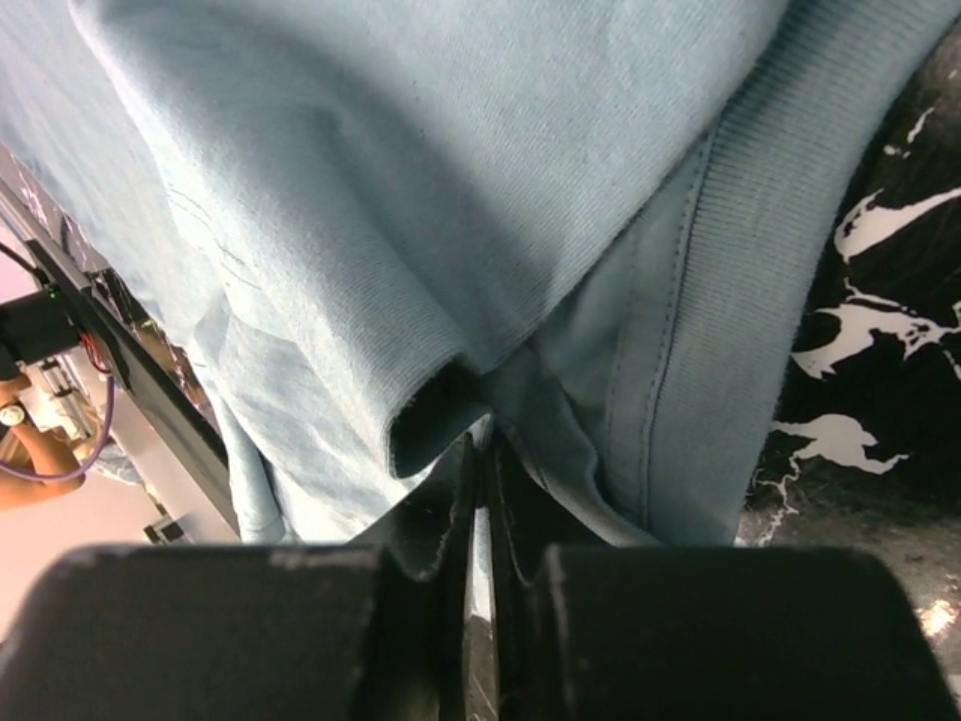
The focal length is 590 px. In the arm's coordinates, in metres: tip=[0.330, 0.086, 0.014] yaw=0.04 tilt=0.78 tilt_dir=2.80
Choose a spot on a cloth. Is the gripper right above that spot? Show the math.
Cloth: pixel (406, 218)
Going straight down, the gripper lands at: (486, 438)
Offset right in the picture ≈ -0.014 m
Offset up in the picture ≈ 0.057 m
Picture right, in the arm's axes = (cos(yaw), sin(yaw)) = (cos(0.04), sin(0.04)) = (0.999, 0.040)
Picture up, in the arm's axes = (-sin(yaw), cos(yaw)) = (-0.040, 0.999)
Move = offset right · picture right + offset up · picture up = -0.014 · (0.999, 0.040) + 0.057 · (-0.040, 0.999) = (-0.016, 0.056) m
Goal = tip + move = (0.330, 0.086) + (-0.016, 0.056) = (0.314, 0.142) m
Length of the move = √((-0.016)² + 0.056²) = 0.058 m
Lined up (within 0.02 m)? 0.058 ≥ 0.02, so no
